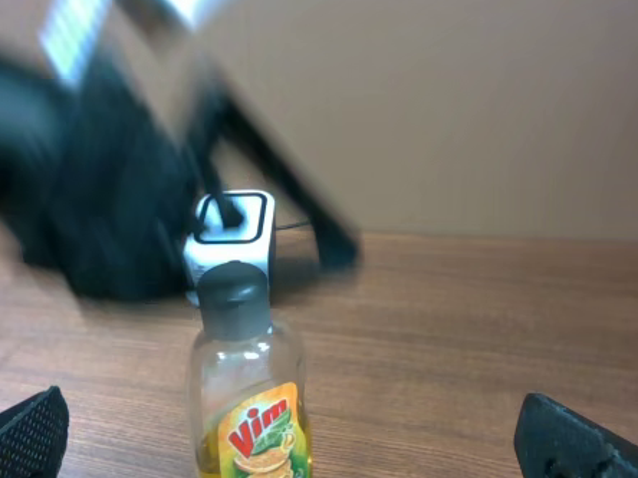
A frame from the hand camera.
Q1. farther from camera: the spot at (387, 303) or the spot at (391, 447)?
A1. spot at (387, 303)

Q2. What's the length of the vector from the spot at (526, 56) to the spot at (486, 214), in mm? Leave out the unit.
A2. 190

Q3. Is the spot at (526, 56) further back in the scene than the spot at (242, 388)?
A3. Yes.

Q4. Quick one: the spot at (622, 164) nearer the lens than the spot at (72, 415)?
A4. No.

